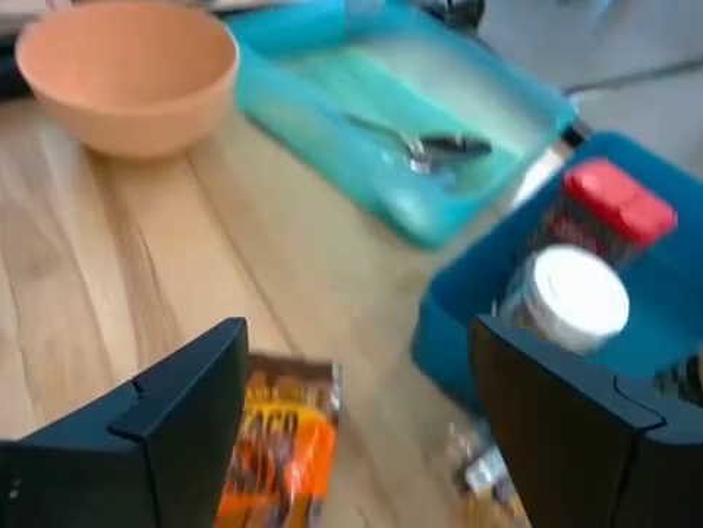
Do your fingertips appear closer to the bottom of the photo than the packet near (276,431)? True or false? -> False.
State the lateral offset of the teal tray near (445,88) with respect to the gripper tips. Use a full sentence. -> The left/right displacement of the teal tray near (445,88) relative to the tool tip is 108mm to the right.
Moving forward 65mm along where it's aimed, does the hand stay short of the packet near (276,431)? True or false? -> True
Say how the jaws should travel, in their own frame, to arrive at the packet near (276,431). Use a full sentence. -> Using the gripper's own axes, the move from the fingertips to the packet near (276,431) is 37mm to the left, 116mm down and 108mm forward.
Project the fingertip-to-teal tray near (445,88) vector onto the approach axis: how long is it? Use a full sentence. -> In the pointing direction, the distance still to close between the jaws and the teal tray near (445,88) is 412mm.
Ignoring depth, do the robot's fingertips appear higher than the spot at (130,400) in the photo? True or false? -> True.
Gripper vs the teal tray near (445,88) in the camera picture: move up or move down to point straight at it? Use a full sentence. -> Going by the hand-eye camera, the hand must shift toward the teal tray near (445,88) up.
